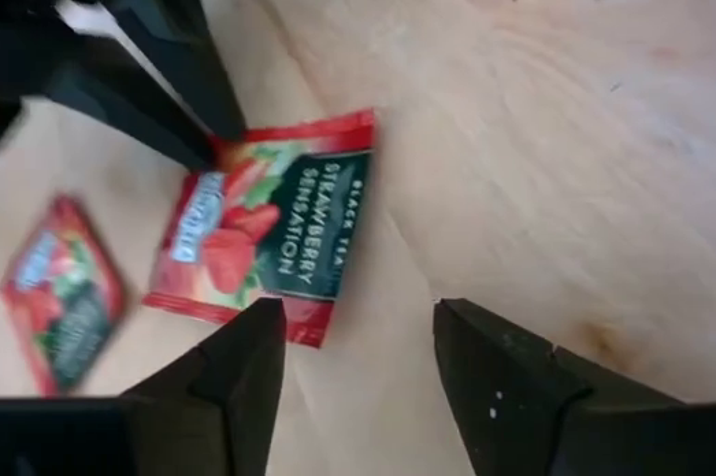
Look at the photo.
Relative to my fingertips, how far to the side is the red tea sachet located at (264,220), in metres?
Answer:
Probably 0.027 metres to the left.
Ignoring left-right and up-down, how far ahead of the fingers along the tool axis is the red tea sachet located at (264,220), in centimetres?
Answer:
3.3 centimetres from the fingertips.
